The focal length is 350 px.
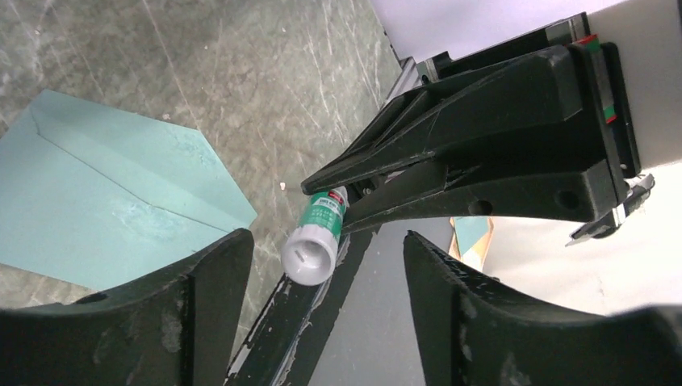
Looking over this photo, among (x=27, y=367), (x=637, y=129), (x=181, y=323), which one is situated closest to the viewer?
(x=27, y=367)

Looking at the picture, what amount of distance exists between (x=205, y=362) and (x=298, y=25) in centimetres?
50.2

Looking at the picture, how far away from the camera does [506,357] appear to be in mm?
56

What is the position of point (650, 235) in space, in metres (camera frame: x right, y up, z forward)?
(1.015, -0.139, 1.132)

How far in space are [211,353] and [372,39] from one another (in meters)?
0.660

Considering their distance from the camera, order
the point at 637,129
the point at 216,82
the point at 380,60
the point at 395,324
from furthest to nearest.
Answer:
the point at 380,60 > the point at 395,324 > the point at 216,82 > the point at 637,129

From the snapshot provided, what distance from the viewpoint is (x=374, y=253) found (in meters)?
0.590

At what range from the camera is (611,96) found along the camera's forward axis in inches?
4.62

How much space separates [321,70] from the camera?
537 mm

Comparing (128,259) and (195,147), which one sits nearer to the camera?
(128,259)

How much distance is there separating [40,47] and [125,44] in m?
0.065

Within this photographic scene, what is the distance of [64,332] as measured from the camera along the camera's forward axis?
48mm

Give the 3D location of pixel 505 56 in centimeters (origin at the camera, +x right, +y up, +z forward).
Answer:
(7.2, 5.9, 15.2)

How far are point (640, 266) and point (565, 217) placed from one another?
1526mm

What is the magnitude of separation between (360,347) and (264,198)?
0.940 feet

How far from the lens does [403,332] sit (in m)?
0.641

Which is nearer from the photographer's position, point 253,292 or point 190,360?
point 190,360

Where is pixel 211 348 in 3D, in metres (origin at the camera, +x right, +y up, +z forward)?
(-0.039, -0.046, 0.103)

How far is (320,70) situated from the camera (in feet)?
1.761

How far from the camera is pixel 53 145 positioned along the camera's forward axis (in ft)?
0.892

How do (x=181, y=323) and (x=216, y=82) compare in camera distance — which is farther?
(x=216, y=82)

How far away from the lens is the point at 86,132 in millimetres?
289

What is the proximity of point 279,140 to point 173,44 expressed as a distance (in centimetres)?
16.1
